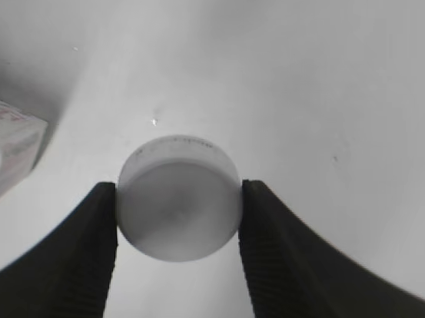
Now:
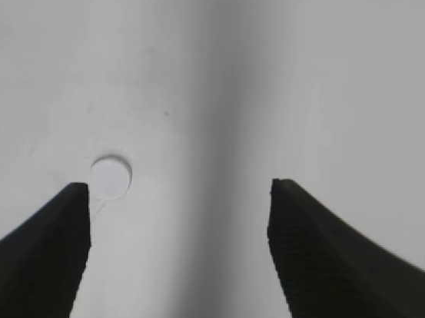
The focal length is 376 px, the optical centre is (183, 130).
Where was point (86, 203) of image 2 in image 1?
on the gripper
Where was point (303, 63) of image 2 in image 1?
out of view
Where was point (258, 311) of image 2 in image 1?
out of view
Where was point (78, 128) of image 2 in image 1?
[237, 155]
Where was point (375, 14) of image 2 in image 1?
out of view
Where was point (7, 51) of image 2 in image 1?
[202, 50]
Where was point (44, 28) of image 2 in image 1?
[250, 42]
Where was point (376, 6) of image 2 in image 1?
out of view
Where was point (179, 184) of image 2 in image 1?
hidden
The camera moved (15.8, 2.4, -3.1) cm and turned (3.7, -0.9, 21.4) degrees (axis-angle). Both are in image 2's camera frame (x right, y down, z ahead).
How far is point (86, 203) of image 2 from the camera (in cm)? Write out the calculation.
In image 1: it moves with the camera, so can't triangulate
Depth: about 11.7 cm
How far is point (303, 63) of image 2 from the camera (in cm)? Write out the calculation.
In image 1: out of view, so can't triangulate
Depth: about 35.3 cm
